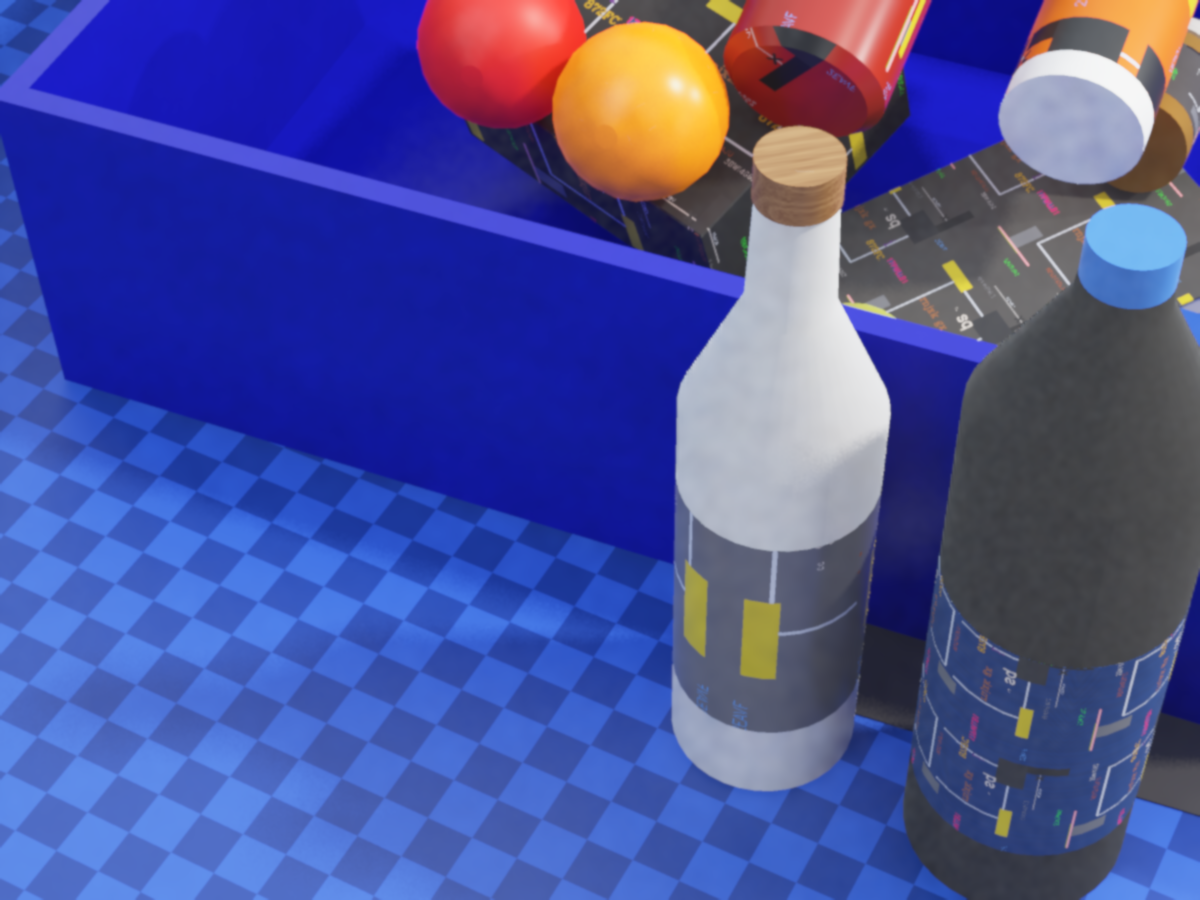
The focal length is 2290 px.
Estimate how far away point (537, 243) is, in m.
0.90
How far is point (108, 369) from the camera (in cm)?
107.5
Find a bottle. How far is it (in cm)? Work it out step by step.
Pixel: (777, 494)
Edges: (677, 456), (883, 461)
Apparent size = √((883 − 677)² + (461 − 456)²) = 206 px
Actual size ≈ 7.3 cm
Depth = focal length × actual size / apparent size = 2290 × 7.3 / 206 = 81.2 cm
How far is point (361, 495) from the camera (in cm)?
104.3
